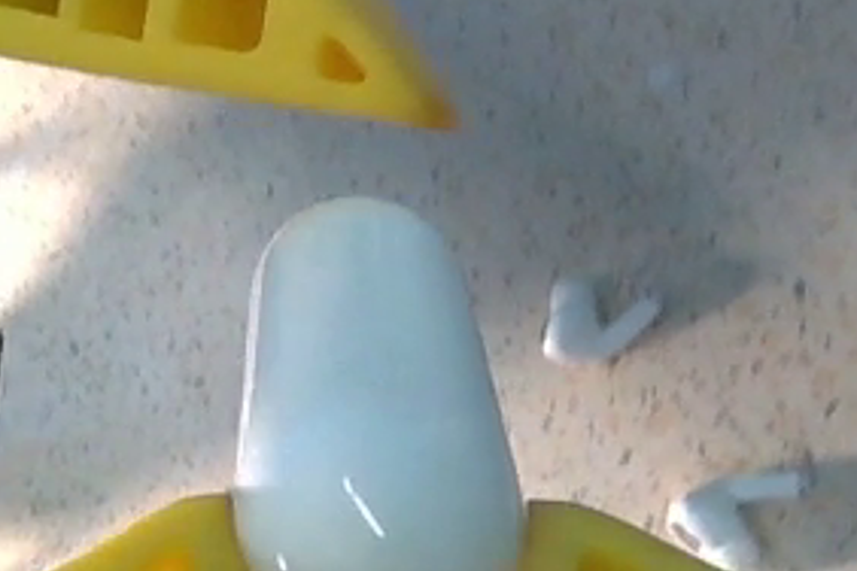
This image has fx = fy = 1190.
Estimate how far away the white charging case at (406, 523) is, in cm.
8.2
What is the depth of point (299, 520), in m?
0.08
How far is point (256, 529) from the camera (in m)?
0.08
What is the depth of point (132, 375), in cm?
41.8
